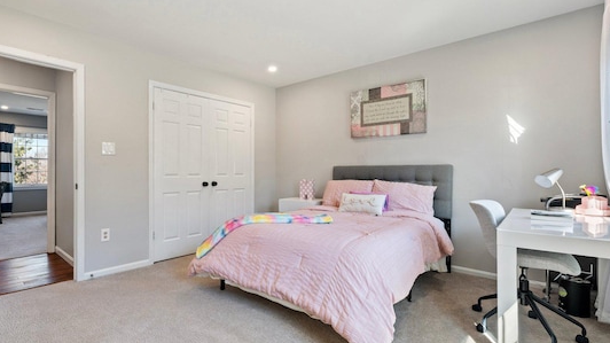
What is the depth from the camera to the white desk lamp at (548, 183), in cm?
215.9
